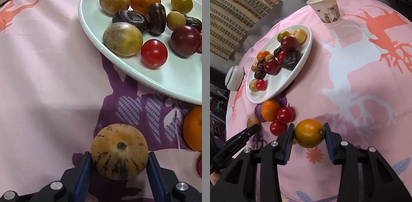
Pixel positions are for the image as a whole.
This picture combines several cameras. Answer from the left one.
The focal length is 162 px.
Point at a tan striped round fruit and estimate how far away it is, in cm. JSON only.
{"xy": [119, 151], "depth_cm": 10.2}
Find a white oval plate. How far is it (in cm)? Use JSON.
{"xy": [184, 84], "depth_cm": 17.0}
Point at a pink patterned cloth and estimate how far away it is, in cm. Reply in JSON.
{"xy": [13, 105], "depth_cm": 12.8}
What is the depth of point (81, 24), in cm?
13.8
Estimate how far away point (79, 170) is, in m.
0.092
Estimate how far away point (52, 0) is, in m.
0.184
